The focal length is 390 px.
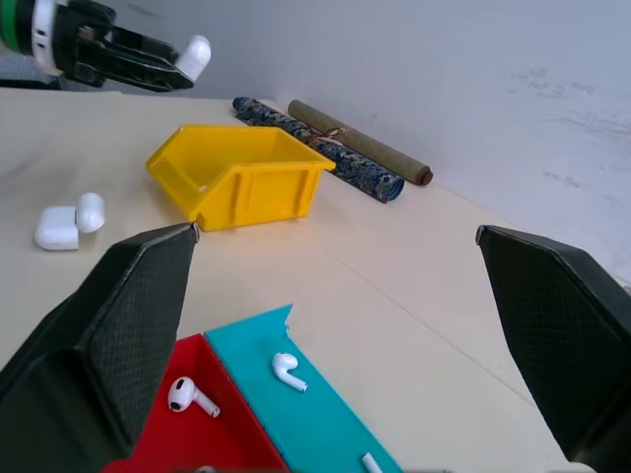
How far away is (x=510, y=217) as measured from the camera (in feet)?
2.42

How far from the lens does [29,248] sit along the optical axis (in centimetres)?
35.6

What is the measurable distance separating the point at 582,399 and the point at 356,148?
78.9cm

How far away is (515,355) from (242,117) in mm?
806

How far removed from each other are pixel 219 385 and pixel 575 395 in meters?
0.23

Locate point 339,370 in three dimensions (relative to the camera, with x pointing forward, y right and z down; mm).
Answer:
(332, 26, 114)

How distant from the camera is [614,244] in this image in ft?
2.13

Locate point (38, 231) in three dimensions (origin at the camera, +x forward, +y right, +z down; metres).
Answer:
(0.352, -0.246, -0.005)

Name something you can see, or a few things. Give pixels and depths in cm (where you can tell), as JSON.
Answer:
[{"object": "earbuds", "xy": [372, 463]}, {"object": "blue tray", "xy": [326, 414], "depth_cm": 26.7}]

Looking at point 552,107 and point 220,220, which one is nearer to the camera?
point 220,220

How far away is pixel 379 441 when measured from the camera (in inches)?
10.32

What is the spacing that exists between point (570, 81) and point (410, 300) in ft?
1.61

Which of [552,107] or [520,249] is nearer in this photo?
[520,249]

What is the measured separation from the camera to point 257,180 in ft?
1.42

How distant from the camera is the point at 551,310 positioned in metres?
0.07

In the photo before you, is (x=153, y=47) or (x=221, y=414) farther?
(x=153, y=47)

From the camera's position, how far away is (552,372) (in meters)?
0.07

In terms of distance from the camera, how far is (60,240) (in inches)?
13.62
